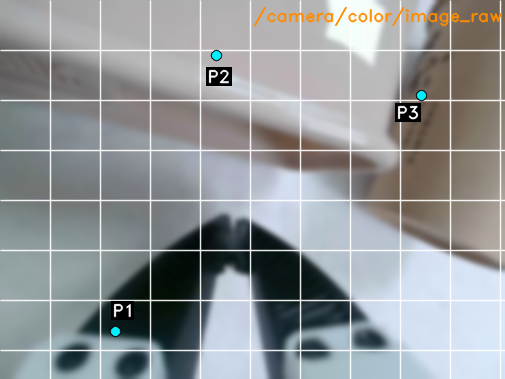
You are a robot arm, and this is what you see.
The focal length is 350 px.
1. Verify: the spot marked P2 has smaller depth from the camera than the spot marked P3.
yes
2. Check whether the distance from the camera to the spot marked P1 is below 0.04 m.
no
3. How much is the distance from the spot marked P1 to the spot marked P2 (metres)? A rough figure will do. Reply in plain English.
The direct distance between the spot marked P1 and the spot marked P2 works out to 0.07 m.
